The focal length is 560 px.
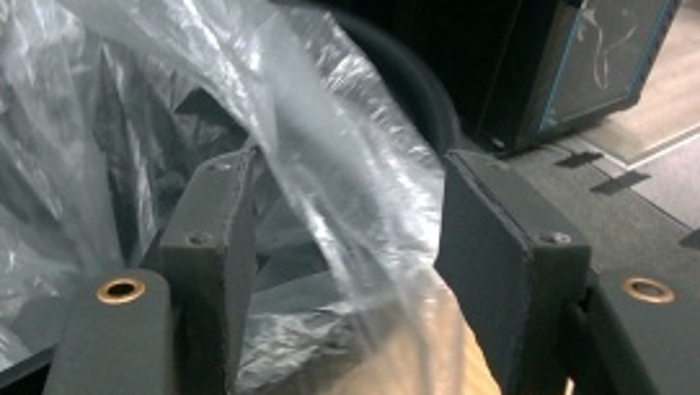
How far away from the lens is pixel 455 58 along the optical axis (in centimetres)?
164.2

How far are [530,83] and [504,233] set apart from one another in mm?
1591

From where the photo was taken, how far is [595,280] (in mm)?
74

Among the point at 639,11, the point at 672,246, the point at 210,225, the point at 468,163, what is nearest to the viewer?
the point at 210,225

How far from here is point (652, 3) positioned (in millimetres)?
1759

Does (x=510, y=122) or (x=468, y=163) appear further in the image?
(x=510, y=122)

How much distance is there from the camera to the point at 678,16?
2.84m

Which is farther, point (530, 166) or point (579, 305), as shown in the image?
point (530, 166)

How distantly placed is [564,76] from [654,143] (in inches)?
20.00

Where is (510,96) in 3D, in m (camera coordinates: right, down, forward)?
(0.451, -0.288, 1.620)

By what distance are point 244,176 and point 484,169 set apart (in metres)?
0.04

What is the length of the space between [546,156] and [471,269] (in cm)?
186.1

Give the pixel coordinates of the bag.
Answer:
[326, 174]

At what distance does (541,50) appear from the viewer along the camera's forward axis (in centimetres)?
149.1

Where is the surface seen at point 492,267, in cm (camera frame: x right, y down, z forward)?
(2.1, 1.0, 8.5)

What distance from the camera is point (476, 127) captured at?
1.74 meters

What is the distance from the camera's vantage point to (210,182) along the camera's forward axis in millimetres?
91

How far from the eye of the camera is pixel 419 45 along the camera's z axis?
1.69 metres
